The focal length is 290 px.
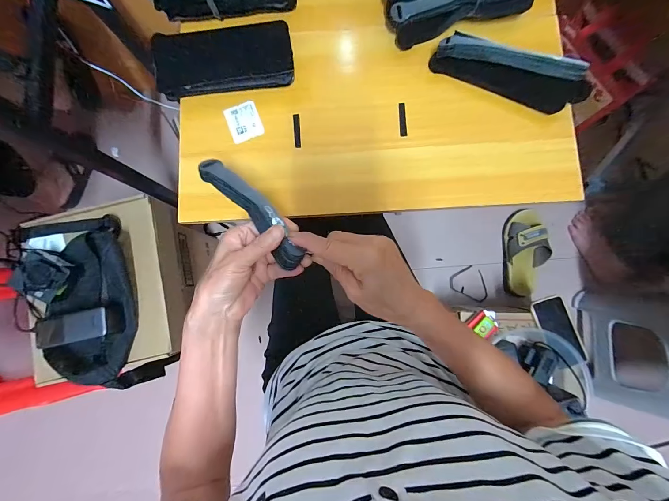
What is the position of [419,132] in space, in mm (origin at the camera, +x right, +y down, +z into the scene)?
(129, -179, 441)

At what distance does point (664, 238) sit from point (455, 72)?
0.647m

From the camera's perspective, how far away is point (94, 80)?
2.731 feet

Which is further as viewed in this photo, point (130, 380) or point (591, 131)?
point (591, 131)

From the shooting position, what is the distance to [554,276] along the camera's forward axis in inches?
37.50

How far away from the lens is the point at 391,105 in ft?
1.454

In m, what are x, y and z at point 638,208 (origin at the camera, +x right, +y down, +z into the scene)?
(0.749, -0.104, 0.716)

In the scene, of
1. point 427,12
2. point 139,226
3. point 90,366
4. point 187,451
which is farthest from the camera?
point 139,226

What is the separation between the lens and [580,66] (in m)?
0.380

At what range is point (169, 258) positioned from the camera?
62.1cm

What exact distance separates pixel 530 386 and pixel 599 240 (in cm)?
78.3

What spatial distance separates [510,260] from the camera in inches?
33.92

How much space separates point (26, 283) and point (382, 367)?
63.1 centimetres

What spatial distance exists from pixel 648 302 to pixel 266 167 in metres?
0.933

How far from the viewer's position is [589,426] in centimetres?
24.4

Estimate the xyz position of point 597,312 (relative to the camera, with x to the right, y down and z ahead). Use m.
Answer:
(0.753, 0.177, 0.832)

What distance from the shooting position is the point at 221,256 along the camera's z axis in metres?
0.281

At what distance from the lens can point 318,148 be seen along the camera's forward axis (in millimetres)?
444

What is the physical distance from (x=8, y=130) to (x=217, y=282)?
0.968m

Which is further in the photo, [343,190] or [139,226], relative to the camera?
[139,226]

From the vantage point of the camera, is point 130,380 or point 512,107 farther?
point 130,380

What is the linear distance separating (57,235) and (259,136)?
19.32 inches

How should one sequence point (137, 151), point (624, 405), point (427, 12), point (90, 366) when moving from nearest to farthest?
point (427, 12) → point (90, 366) → point (624, 405) → point (137, 151)
